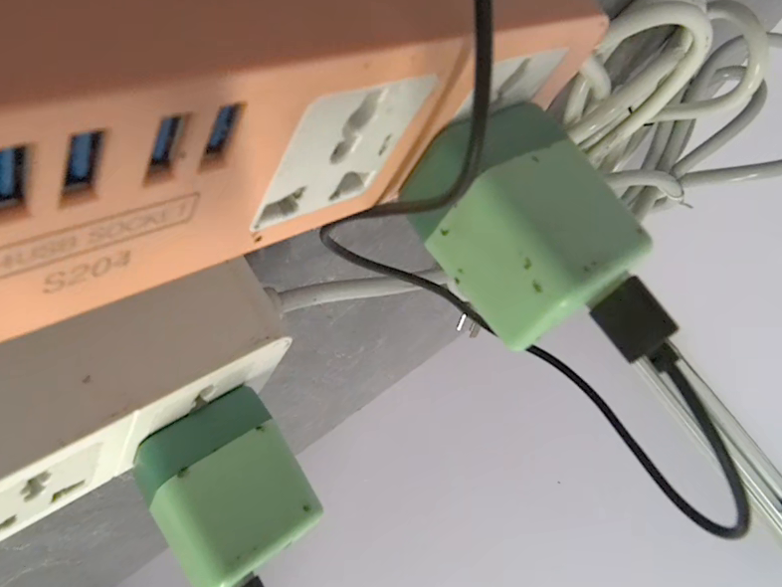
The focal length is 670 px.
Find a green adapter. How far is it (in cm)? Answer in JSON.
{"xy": [541, 240], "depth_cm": 13.9}
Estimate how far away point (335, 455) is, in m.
0.763
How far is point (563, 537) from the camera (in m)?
0.743
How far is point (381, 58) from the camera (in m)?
0.110
